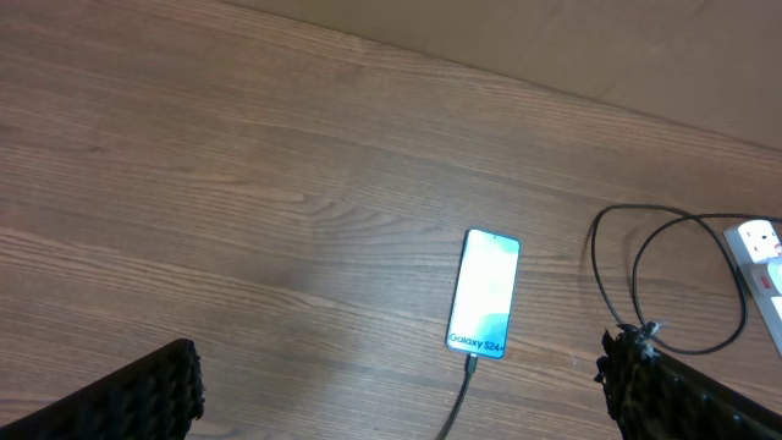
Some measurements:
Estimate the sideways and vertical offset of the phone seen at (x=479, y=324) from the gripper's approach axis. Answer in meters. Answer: The gripper should go 0.111 meters to the right and 0.268 meters down.
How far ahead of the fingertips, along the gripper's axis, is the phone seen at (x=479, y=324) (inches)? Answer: That'd be 12.8 inches.
